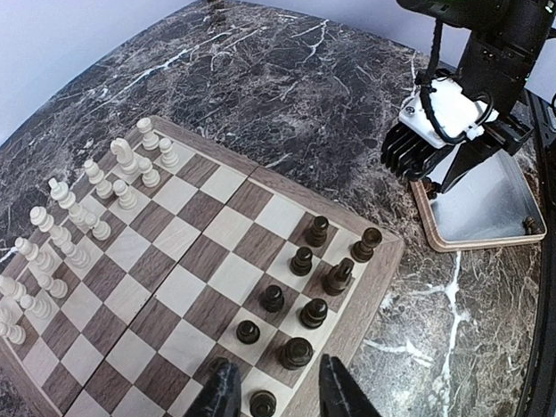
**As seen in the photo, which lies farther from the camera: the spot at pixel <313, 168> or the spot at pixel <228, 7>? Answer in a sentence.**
The spot at pixel <228, 7> is farther.

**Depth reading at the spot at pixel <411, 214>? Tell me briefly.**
Depth: 27.8 cm.

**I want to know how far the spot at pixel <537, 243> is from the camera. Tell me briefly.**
26.3 cm, roughly.

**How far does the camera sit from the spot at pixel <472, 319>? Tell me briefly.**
22.3 cm, roughly.

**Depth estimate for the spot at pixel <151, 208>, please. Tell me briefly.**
About 24.3 cm from the camera.

